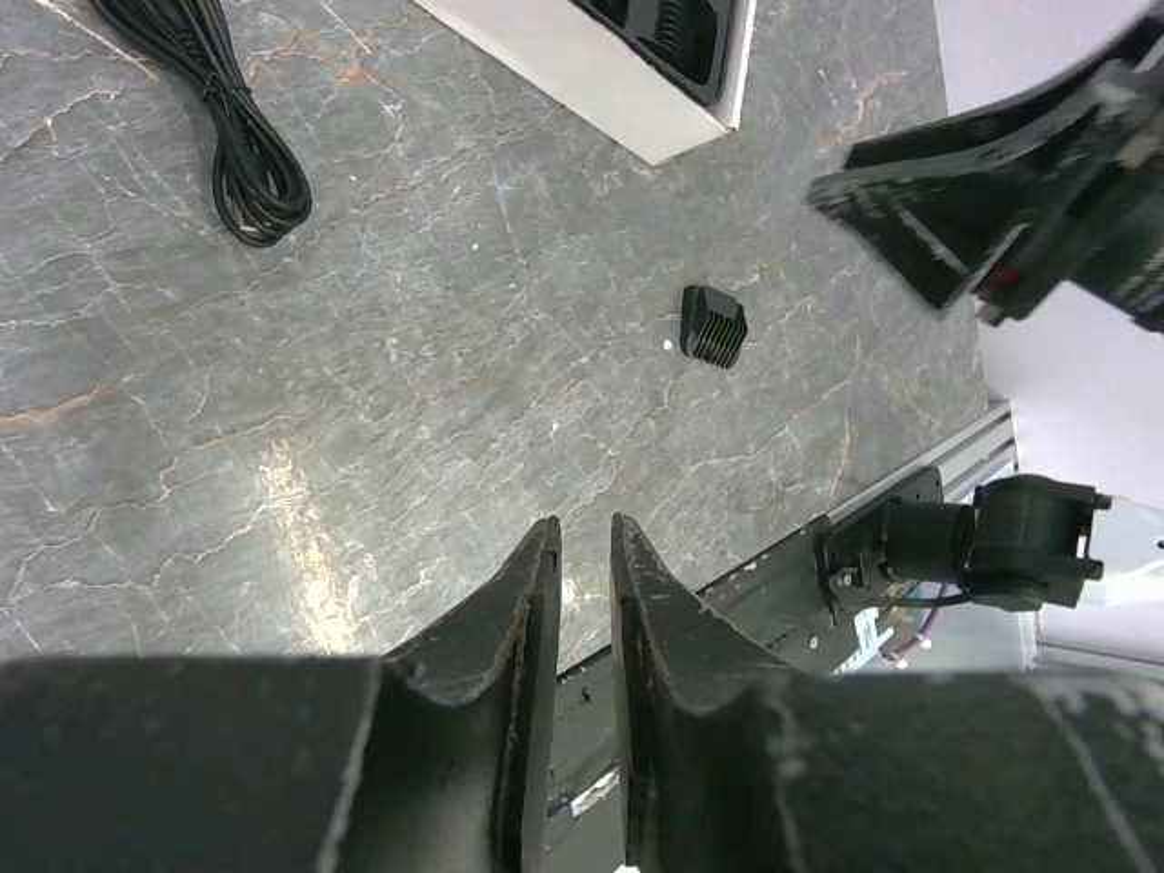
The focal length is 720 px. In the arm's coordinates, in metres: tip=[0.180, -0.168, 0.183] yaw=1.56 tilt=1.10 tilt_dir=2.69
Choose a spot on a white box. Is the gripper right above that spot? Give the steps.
White box: pixel (548, 40)
Spot straight below the gripper: (303, 507)
Offset right in the picture ≈ 0.095 m
Offset up in the picture ≈ 0.215 m
Picture right, in the arm's axes = (cos(yaw), sin(yaw)) = (cos(1.56), sin(1.56)) = (0.011, 1.000)
Picture up, in the arm's axes = (-sin(yaw), cos(yaw)) = (-1.000, 0.011)
Move = offset right × picture right + offset up × picture up = 0.095 × (0.011, 1.000) + 0.215 × (-1.000, 0.011) = (-0.214, 0.097) m
Goal = tip + move = (0.180, -0.168) + (-0.214, 0.097) = (-0.034, -0.071) m
Distance to move = √((-0.214)² + 0.097²) = 0.235 m
Lined up (within 0.02 m)? 0.235 ≥ 0.02, so no
